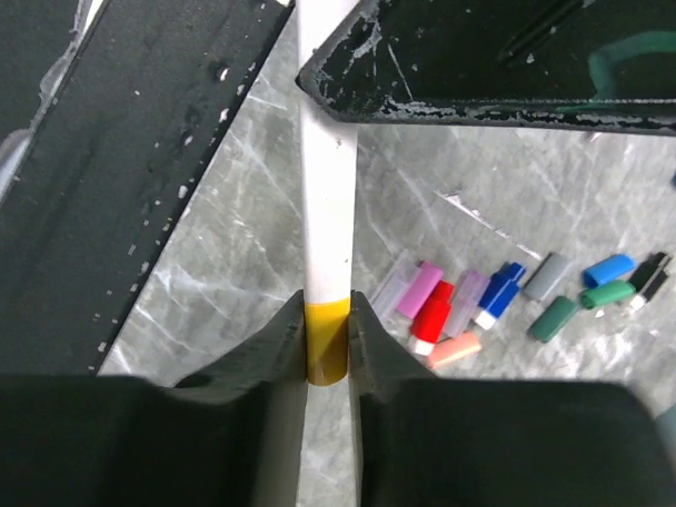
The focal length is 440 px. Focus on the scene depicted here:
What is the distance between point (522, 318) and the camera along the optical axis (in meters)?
0.265

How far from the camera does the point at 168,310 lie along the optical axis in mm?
206

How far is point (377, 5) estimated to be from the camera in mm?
74

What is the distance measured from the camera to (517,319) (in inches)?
10.40

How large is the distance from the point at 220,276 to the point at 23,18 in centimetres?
12.6

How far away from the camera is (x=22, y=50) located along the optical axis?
16.4 cm

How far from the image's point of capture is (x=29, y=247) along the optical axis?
182mm

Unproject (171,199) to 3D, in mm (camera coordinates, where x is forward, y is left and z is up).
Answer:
(195, 74, 24)

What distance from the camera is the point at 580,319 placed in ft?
0.914

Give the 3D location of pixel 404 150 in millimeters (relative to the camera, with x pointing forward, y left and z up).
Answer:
(221, -34, 52)

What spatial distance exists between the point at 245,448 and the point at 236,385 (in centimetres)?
1.9

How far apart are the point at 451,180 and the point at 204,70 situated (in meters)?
0.133

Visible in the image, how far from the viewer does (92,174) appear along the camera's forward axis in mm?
183

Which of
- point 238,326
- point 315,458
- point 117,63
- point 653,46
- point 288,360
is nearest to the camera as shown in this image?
point 653,46

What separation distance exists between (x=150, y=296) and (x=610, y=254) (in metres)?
0.270

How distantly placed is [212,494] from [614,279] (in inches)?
11.53

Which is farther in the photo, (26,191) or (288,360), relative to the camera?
(26,191)

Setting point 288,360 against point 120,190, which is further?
point 120,190

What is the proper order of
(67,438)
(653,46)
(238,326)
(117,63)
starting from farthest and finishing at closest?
(238,326)
(117,63)
(653,46)
(67,438)

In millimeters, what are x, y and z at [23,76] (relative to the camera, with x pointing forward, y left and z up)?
(166, 120, 68)

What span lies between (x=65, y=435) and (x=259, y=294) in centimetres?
18.6

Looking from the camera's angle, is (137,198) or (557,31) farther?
(137,198)

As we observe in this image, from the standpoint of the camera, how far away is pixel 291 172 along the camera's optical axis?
0.208 metres
